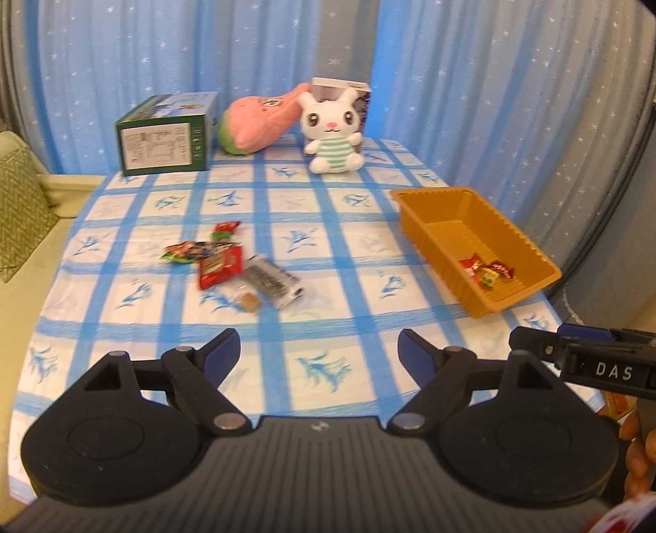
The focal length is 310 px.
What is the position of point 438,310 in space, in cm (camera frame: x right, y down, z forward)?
(16.6, 7.2, 40.2)

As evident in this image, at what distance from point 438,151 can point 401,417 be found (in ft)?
3.30

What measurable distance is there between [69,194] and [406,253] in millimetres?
1229

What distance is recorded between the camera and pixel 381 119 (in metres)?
0.89

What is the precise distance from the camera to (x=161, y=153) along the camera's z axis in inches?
21.89

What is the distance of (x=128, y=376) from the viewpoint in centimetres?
7.1

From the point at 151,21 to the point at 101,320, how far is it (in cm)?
89.4

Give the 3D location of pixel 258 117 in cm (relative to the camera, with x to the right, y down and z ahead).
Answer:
(-13.7, -31.8, 62.4)

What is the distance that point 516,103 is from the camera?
769 mm

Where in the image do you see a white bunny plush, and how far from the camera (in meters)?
[332, 131], 0.592 meters

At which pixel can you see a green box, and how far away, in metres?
(166, 135), 0.535 metres

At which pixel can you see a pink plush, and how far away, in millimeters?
(254, 119), 619 millimeters

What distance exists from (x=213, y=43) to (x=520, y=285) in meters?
1.01

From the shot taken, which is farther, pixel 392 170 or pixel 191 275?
pixel 392 170

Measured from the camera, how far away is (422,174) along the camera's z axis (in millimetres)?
722

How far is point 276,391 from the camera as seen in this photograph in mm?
294

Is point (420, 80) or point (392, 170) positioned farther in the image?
point (420, 80)

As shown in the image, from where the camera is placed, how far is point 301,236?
0.48 m

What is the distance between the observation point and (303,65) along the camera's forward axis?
0.77 m

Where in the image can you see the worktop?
[287,213]
